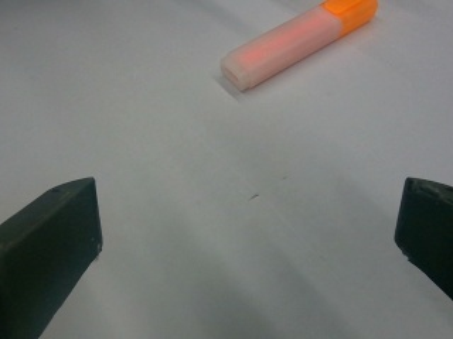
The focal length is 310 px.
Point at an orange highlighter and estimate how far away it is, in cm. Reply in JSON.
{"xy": [269, 52], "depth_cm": 18.5}
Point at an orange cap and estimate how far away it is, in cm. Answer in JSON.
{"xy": [358, 16], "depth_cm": 20.1}
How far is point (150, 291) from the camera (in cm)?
13.6
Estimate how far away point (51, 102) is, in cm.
19.8
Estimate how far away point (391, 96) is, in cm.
18.0
